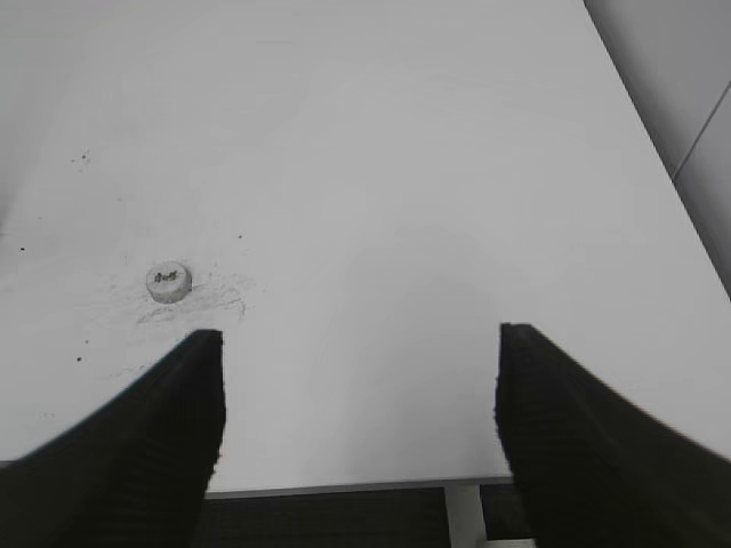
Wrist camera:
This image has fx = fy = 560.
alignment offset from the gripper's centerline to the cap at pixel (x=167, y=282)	Left 13 cm and down 11 cm.
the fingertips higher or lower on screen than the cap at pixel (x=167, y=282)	Lower.
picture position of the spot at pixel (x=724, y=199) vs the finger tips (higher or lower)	Higher.
